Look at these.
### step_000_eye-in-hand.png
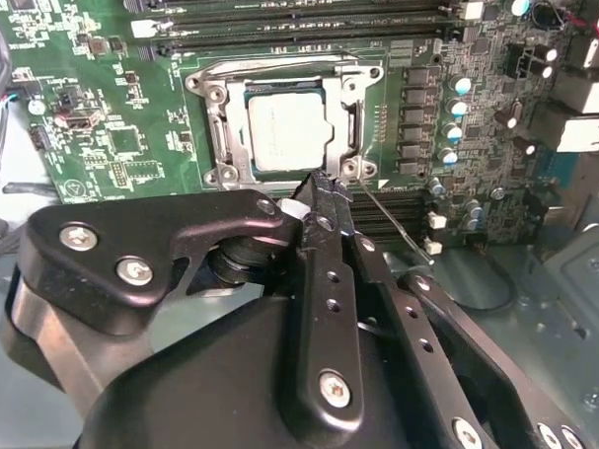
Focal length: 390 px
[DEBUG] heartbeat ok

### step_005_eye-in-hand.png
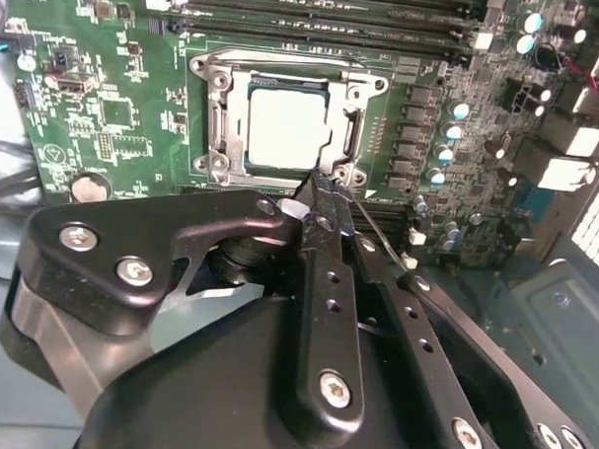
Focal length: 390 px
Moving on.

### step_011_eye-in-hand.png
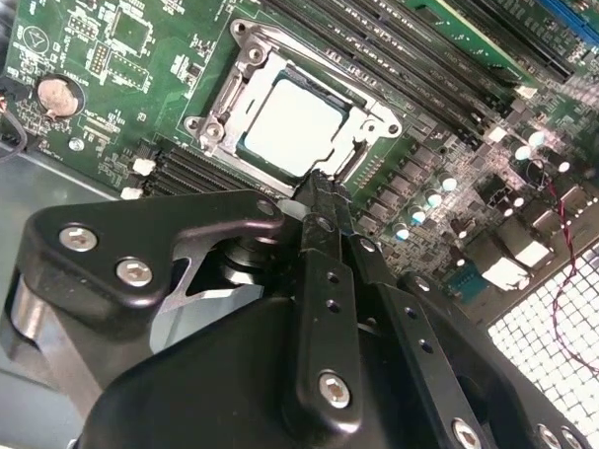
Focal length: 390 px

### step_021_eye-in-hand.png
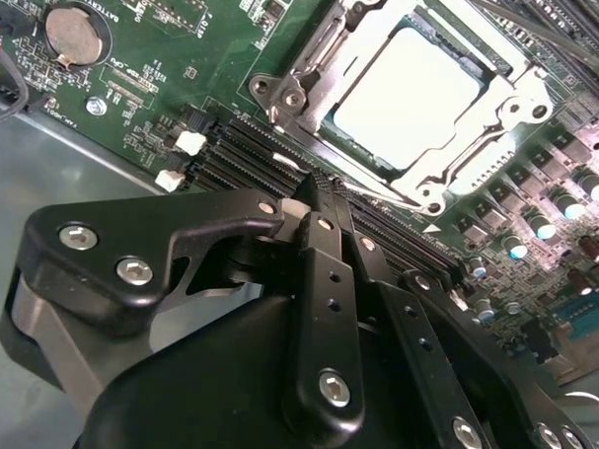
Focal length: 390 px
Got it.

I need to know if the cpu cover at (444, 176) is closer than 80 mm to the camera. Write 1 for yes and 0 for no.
0
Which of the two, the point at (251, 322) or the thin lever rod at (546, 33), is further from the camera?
thin lever rod at (546, 33)
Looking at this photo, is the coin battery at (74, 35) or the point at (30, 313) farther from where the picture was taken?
coin battery at (74, 35)
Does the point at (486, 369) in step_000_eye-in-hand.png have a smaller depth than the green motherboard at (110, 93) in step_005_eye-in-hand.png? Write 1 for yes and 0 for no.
1
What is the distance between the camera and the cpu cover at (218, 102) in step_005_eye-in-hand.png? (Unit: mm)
204
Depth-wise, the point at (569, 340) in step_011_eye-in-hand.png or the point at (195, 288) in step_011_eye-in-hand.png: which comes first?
point at (195, 288) in step_011_eye-in-hand.png
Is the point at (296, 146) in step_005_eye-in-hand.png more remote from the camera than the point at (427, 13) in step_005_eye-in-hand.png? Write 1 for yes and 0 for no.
1
